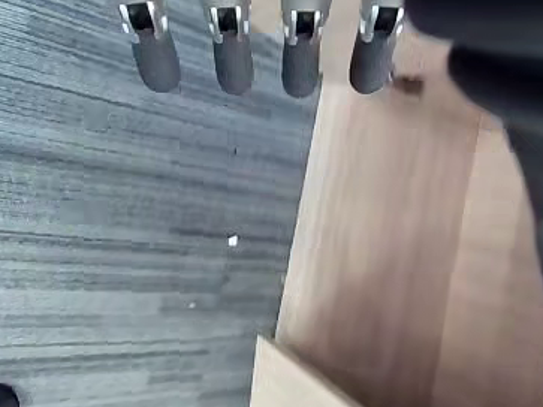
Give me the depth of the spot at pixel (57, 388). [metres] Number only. 0.607
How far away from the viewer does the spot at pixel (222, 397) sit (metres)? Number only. 0.743
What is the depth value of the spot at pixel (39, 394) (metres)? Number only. 0.597
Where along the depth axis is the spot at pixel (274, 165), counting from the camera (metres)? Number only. 0.734
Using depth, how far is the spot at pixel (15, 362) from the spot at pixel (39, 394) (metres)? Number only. 0.053
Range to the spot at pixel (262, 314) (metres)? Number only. 0.764
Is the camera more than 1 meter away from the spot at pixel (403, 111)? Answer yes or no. no
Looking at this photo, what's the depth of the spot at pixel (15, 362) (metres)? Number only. 0.576
